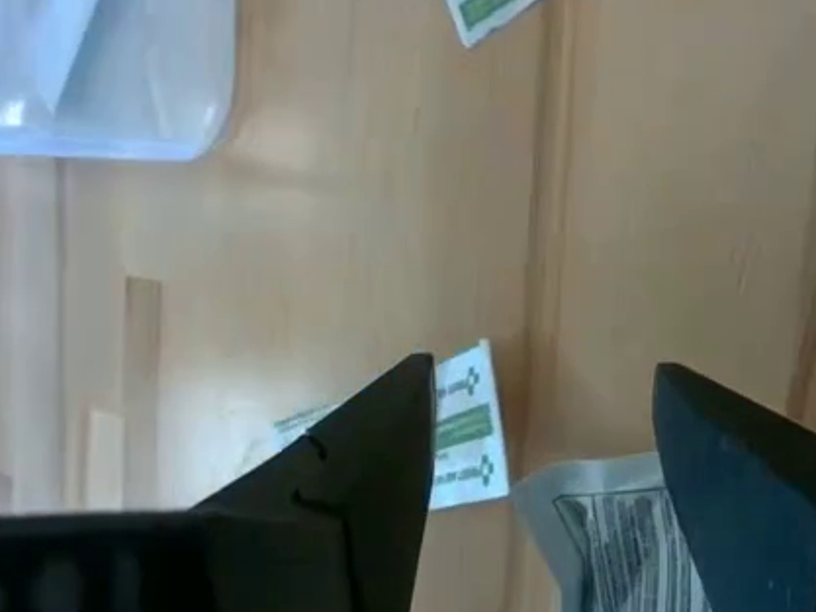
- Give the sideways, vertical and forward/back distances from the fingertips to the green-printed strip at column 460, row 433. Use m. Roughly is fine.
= left by 0.02, then down by 0.03, then forward by 0.04
